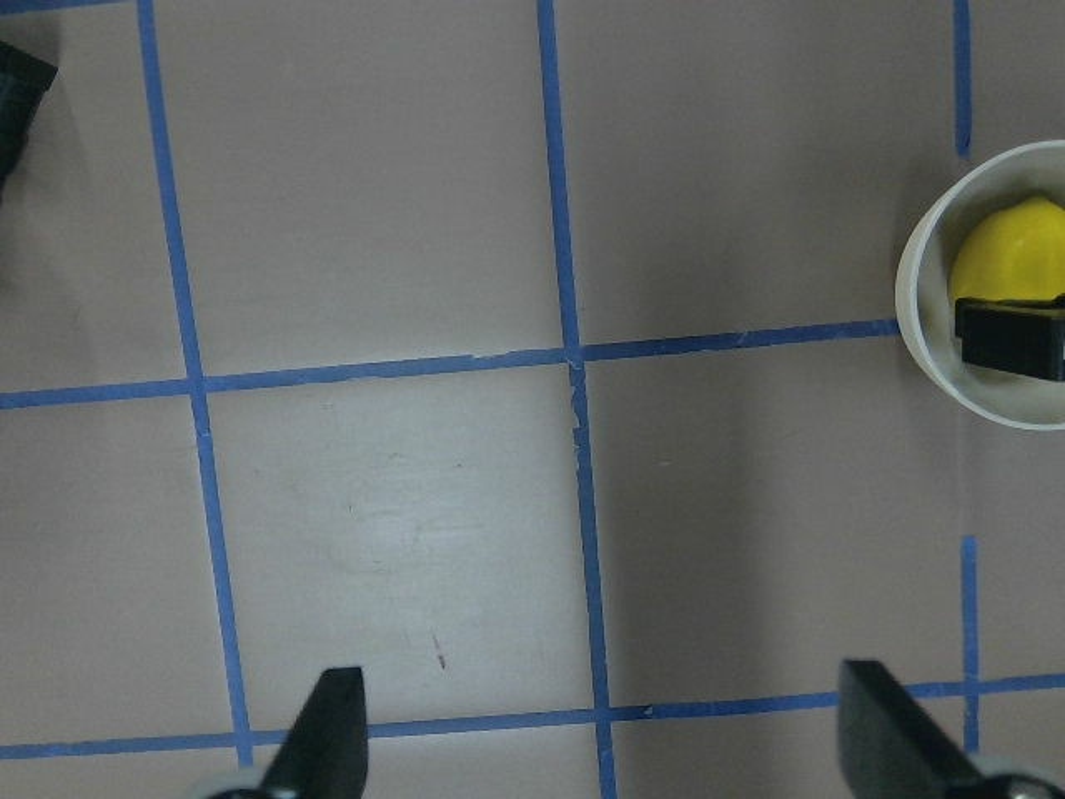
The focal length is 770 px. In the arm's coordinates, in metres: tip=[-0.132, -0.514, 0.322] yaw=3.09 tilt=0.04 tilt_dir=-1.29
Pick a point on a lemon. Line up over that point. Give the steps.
Lemon: at (1010, 258)
Going straight down, the gripper lands at: (567, 454)
Gap right in the image ≈ 0.240 m
Gap up in the image ≈ 0.111 m
Image right, in the arm's axes = (cos(yaw), sin(yaw)) = (cos(3.09), sin(3.09)) = (-0.999, 0.052)
Image up, in the arm's axes = (-sin(yaw), cos(yaw)) = (-0.052, -0.999)
Move = gap right × image right + gap up × image up = 0.240 × (-0.999, 0.052) + 0.111 × (-0.052, -0.999) = (-0.246, -0.098) m
New position = tip + move = (-0.132, -0.514) + (-0.246, -0.098) = (-0.378, -0.612) m
Length of the move = √((-0.246)² + (-0.098)²) = 0.265 m
Lined up already (within 0.02 m)? 0.265 ≥ 0.02, so no
